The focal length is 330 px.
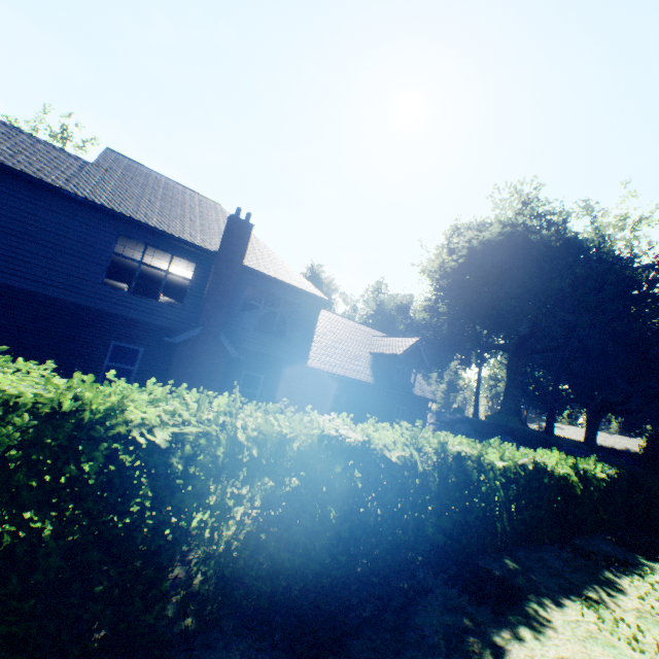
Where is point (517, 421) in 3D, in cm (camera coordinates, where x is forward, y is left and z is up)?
(3438, -1960, -961)

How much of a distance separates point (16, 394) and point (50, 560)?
1.58 metres

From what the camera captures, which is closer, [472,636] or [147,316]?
[472,636]

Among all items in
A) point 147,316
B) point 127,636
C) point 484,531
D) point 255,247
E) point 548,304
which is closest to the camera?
point 127,636

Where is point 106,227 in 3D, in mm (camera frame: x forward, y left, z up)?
(11578, 7833, 3600)

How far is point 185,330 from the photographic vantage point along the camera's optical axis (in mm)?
12344

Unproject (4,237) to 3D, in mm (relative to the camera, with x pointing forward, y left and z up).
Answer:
(10070, 9929, 2817)

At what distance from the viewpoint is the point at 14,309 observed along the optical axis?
402 inches

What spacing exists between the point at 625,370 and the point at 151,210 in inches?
2111

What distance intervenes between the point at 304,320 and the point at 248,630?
12913 millimetres

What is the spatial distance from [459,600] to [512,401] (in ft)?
147

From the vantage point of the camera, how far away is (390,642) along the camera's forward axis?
421 cm

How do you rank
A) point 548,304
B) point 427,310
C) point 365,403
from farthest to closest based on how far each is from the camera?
1. point 427,310
2. point 548,304
3. point 365,403

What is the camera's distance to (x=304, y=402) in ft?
53.4

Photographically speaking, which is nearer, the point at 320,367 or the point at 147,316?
the point at 147,316

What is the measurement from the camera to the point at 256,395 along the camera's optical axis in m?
14.9

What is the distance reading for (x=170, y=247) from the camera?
12.8 m

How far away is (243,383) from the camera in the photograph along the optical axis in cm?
1473

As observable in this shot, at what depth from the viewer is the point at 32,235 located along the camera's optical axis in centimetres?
1044

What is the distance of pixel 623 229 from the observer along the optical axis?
91.3 ft

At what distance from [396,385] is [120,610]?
58.7ft

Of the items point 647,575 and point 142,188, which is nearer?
point 647,575

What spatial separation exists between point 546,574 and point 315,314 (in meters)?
12.5
